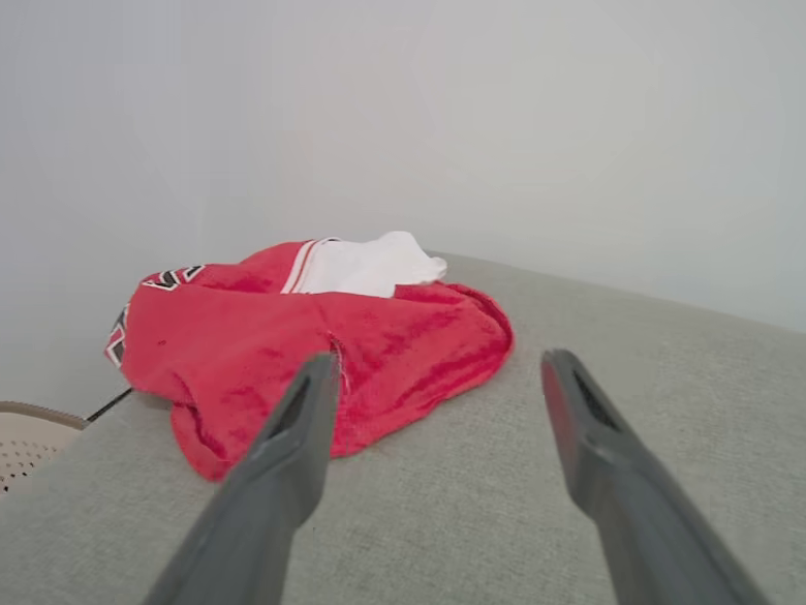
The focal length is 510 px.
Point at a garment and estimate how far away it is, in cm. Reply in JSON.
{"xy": [218, 336], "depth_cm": 31.8}
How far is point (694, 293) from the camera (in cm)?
63.1
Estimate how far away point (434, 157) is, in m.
0.653
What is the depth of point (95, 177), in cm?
66.8
